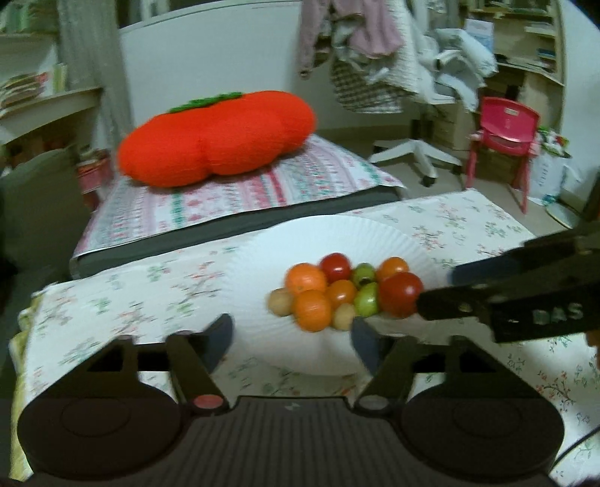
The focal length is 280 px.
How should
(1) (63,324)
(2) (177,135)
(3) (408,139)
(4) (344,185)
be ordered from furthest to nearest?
(3) (408,139)
(4) (344,185)
(2) (177,135)
(1) (63,324)

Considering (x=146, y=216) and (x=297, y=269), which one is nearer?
(x=297, y=269)

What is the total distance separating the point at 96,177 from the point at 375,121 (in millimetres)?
1900

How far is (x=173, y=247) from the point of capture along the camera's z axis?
14.52 inches

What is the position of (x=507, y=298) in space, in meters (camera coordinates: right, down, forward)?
(0.086, 0.017, 0.086)

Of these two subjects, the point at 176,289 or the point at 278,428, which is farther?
the point at 176,289

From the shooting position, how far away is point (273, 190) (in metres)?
0.400

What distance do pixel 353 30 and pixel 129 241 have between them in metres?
0.997

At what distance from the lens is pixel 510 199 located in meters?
1.064

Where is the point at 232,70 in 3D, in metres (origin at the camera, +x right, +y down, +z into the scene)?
(-0.375, -1.167, 1.450)

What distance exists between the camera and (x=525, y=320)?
79mm

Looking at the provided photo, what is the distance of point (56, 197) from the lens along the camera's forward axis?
1.192 ft

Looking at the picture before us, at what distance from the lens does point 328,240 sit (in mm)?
329

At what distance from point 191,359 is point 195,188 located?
369 millimetres

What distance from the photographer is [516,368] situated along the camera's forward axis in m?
0.189

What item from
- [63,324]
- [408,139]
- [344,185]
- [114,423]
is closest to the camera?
[114,423]

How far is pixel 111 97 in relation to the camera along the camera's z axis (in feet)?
3.918

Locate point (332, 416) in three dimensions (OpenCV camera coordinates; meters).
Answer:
(0.009, 0.035, 0.053)

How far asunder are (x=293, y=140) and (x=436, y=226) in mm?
257

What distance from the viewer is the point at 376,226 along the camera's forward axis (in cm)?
32.1

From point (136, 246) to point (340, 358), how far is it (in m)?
0.307

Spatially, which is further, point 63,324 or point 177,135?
point 177,135

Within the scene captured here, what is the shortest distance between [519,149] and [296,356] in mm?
1346
